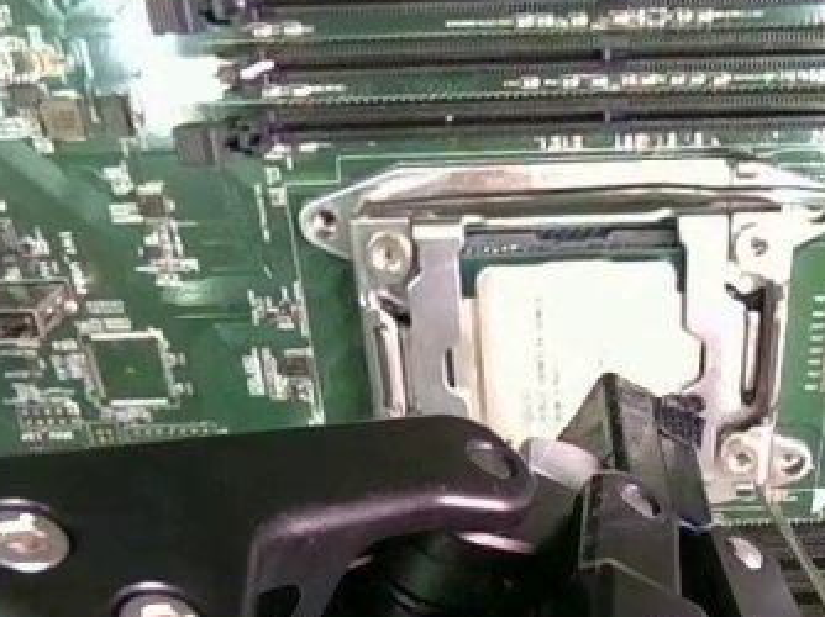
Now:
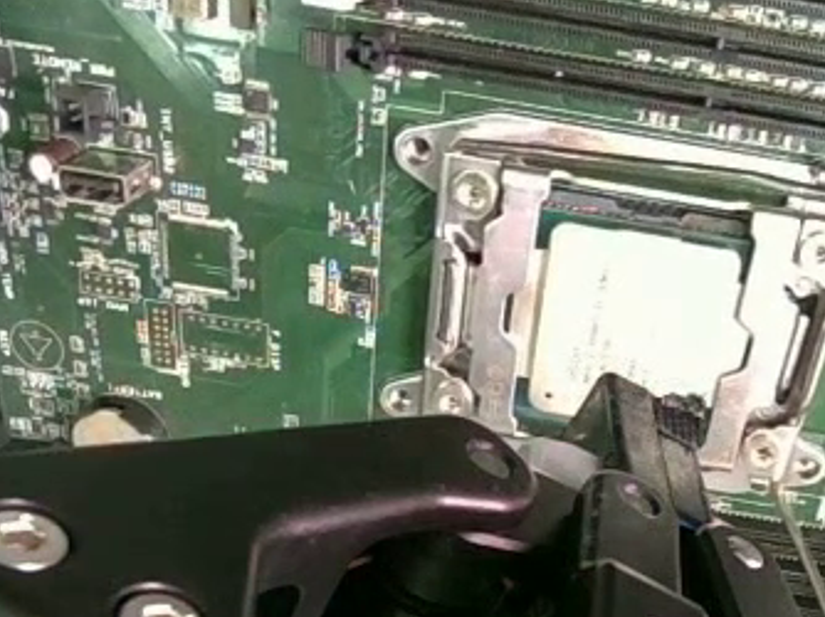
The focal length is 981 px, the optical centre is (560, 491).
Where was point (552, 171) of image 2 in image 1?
[462, 218]
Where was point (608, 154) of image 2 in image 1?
[517, 190]
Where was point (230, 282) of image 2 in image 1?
[168, 390]
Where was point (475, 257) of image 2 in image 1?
[405, 319]
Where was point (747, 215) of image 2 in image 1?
[672, 222]
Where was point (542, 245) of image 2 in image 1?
[469, 294]
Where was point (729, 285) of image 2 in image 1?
[669, 295]
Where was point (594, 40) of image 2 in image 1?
[477, 77]
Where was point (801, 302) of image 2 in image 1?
[747, 298]
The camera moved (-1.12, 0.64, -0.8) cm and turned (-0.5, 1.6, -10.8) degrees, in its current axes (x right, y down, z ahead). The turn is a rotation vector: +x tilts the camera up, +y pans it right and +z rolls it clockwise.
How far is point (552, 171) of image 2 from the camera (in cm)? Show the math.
In image 1: (462, 218)
Lens distortion: small
Corrected for the turn = (462, 218) rotated by (0.5, -1.6, 10.8) degrees = (488, 192)
Disparity in x = 488 - 552 = -64 px
Pixels from centre = 488 - 560 = -72 px
Depth = (focal length × move right - pixels from centre × move ahead) / disparity = (981 × (-1.12) - (-72) × (-0.8)) / (-64) = (-1098.72 - 57.6) / (-64) = -1156.32 / (-64) = 18.1 cm
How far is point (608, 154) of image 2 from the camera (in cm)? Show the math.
In image 1: (517, 190)
Lens distortion: small
Corrected for the turn = (517, 190) rotated by (0.5, -1.6, 10.8) degrees = (548, 175)
Disparity in x = 548 - 608 = -60 px
Pixels from centre = 548 - 560 = -12 px
Depth = (focal length × move right - pixels from centre × move ahead) / disparity = (981 × (-1.12) - (-12) × (-0.8)) / (-60) = (-1098.72 - 9.6) / (-60) = -1108.32 / (-60) = 18.5 cm
